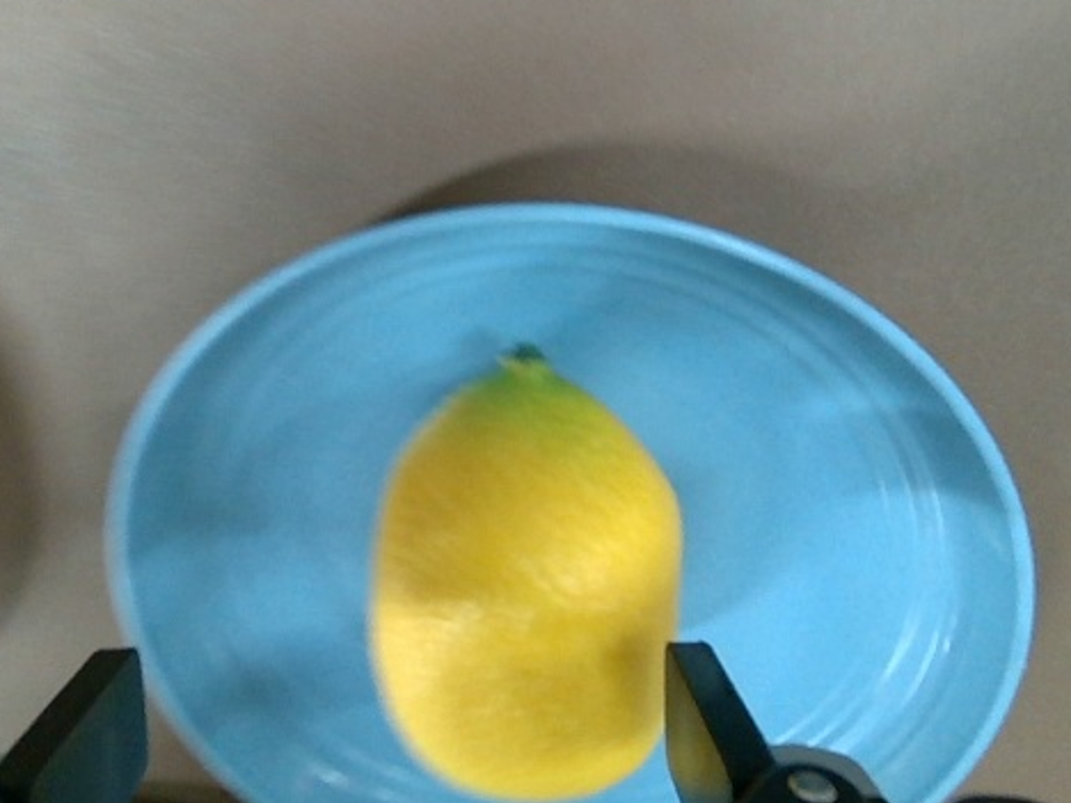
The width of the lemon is six centimetres.
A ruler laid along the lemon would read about nine centimetres.
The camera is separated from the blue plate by twenty centimetres.
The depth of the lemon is sixteen centimetres.
